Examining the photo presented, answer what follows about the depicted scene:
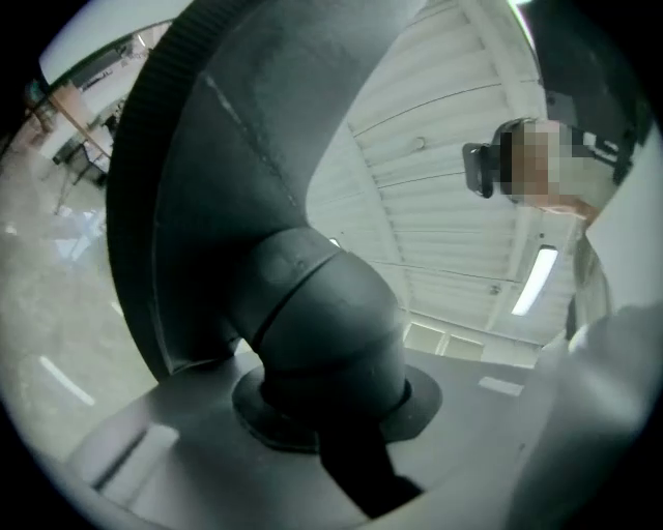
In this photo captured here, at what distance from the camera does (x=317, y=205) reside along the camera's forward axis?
10.185 feet

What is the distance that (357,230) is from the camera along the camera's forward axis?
285.2 centimetres

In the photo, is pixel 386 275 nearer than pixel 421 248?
No

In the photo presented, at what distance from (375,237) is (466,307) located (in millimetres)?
2073

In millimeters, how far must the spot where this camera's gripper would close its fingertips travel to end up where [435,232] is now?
2253

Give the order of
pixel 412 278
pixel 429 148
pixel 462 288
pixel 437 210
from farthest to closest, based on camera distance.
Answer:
pixel 412 278
pixel 462 288
pixel 437 210
pixel 429 148

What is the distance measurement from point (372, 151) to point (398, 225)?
1.083 metres

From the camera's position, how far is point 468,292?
6.454ft

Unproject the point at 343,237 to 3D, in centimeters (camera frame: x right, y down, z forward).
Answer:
(28.0, -56.1, 333.5)

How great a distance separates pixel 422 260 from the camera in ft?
7.560

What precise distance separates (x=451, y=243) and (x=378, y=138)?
5.250ft

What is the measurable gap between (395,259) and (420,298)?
1.080 metres

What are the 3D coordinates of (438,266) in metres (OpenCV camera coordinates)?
(1.685, 0.048, 2.152)

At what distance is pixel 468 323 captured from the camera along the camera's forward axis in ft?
7.612

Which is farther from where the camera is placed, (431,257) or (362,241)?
(362,241)

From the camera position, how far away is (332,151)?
195.0 centimetres

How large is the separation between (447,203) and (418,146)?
705mm

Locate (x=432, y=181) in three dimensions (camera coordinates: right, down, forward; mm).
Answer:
(1122, -903, 1427)

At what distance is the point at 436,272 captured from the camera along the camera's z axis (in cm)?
222.9

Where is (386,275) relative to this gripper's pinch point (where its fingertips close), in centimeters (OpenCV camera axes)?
(117.9, 20.9, 306.1)

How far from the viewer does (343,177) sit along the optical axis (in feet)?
7.160

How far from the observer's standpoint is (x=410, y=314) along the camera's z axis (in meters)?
3.316

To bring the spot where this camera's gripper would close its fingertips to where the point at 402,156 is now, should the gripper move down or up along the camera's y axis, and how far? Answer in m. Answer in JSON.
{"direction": "up", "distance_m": 1.244}

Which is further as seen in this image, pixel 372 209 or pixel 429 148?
pixel 372 209

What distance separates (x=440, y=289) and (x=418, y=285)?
43.5 cm

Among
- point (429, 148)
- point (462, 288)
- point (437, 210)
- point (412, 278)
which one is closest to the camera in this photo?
point (429, 148)
